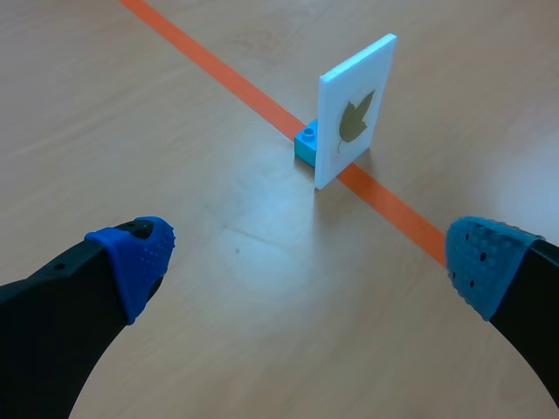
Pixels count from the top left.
nearer the camera, point (337, 395) or point (106, 46): point (337, 395)
point (337, 395) ↔ point (460, 354) distance (millimetres): 75
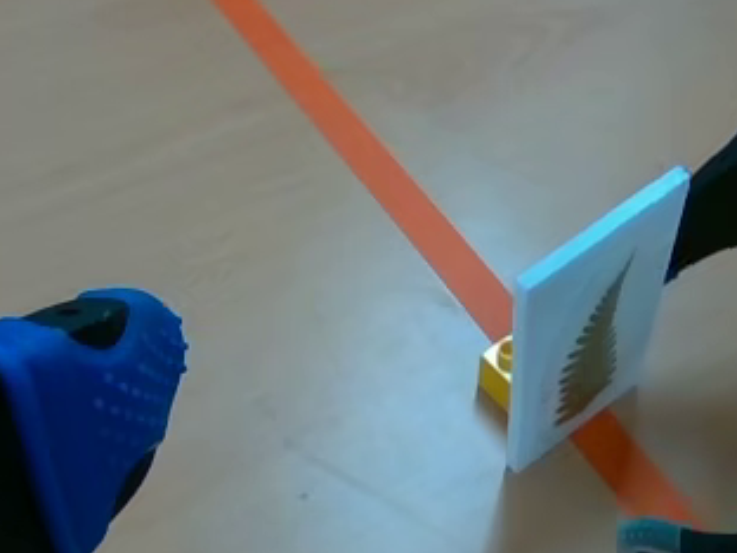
nearer the camera, point (107, 254) or point (405, 76): point (107, 254)
point (145, 417) ↔ point (201, 270) distance (millimetres): 279
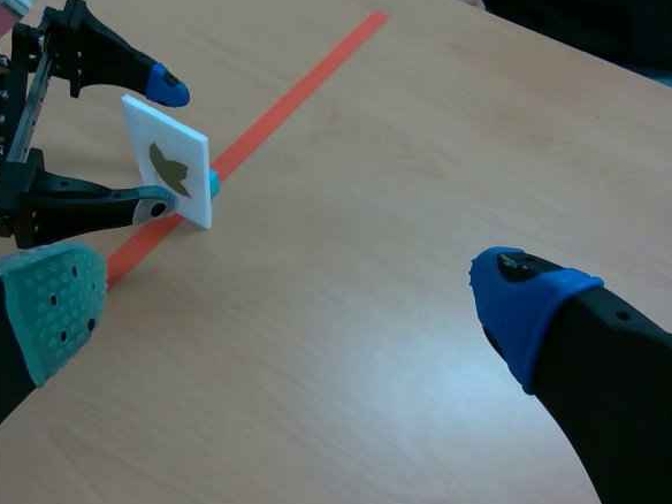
nearer the camera, point (606, 312) or point (88, 24): point (606, 312)
point (114, 42) ↔ point (38, 267) distance (millimetres): 268
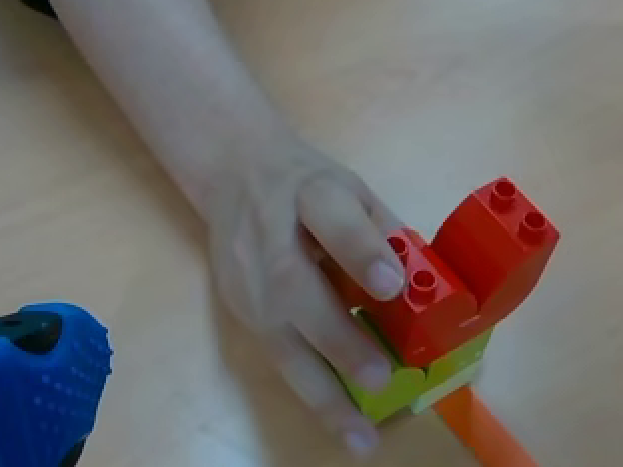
nearer the camera, point (71, 213) or point (395, 325): point (395, 325)
point (353, 39) ↔ point (333, 257) distance (millimetres): 263
